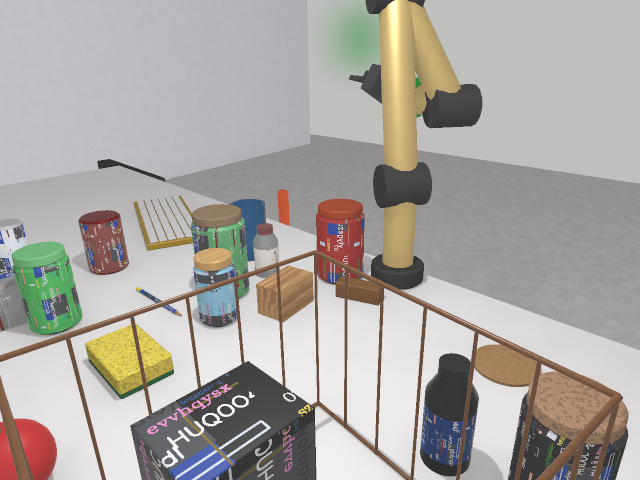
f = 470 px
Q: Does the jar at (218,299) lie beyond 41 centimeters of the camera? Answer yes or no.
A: yes
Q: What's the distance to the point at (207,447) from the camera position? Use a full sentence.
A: The point at (207,447) is at a depth of 27.7 centimeters.
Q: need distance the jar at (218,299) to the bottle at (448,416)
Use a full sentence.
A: The estimated distance from the bottle at (448,416) to the jar at (218,299) is 38.6 centimeters.
